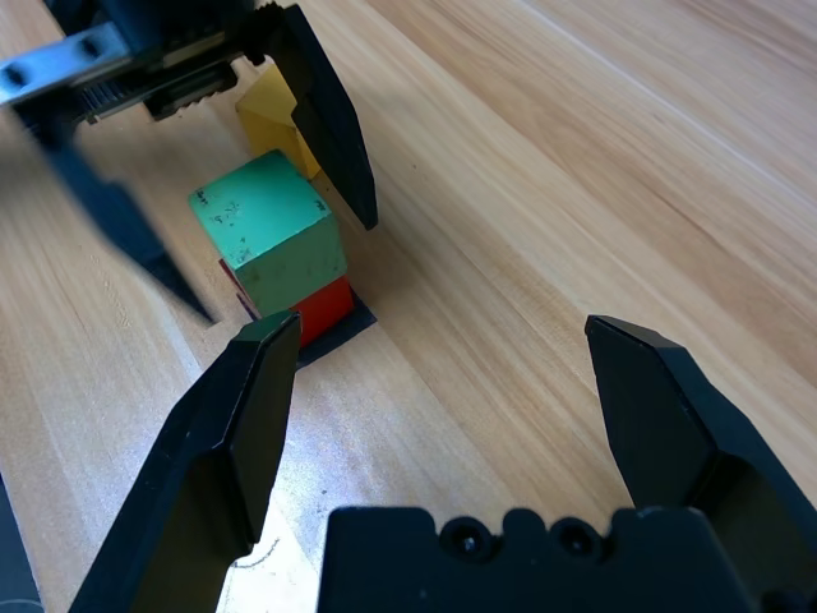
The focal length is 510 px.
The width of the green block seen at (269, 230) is 4 cm.
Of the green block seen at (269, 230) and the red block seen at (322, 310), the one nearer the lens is the green block.
